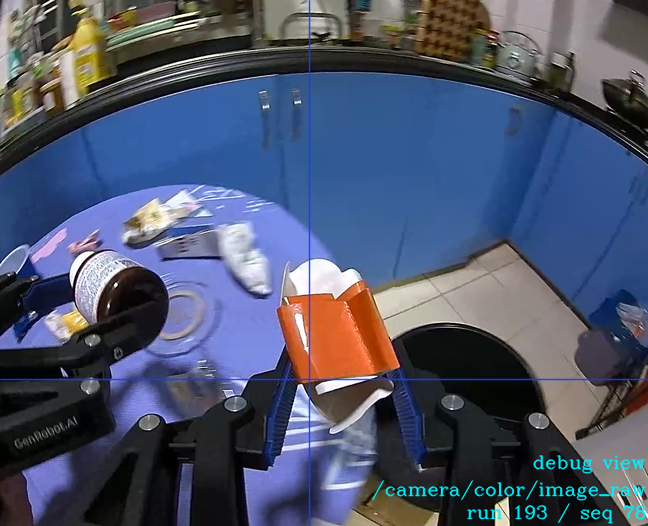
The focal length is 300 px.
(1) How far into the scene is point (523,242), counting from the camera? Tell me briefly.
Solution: Somewhere near 1143 mm.
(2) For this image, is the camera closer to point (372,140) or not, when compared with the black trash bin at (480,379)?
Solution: no
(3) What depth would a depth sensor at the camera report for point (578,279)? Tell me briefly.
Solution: It's about 880 mm away.
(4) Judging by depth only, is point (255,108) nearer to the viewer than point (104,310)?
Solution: no
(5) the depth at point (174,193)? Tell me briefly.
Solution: Its depth is about 404 mm.
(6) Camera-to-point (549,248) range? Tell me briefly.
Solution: Close to 1006 mm.
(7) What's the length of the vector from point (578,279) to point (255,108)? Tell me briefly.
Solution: They're about 1291 mm apart.
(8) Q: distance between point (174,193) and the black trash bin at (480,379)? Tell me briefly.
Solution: Estimated: 515 mm.
